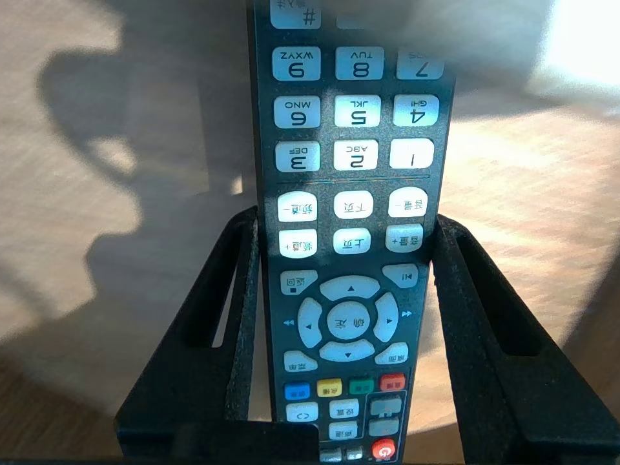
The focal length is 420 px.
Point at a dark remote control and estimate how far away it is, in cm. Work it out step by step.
Pixel: (351, 193)
Opposite edges: (260, 231), (433, 231)
Span in pixels = 433 − 260 = 173 px
Actual span ≈ 5.0 cm
Distance from the camera = focal length × actual span ÷ span in pixels = 420 × 5.0 ÷ 173 = 12.1 cm
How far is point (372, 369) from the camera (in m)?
0.137
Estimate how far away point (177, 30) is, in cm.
12.3
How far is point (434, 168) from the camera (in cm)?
11.7
